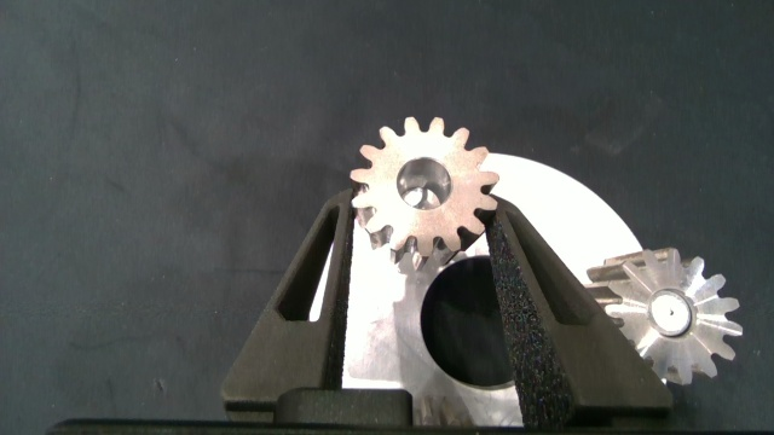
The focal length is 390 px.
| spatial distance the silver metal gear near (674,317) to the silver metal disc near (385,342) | 9.6 centimetres |
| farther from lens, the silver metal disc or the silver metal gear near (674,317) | the silver metal disc |
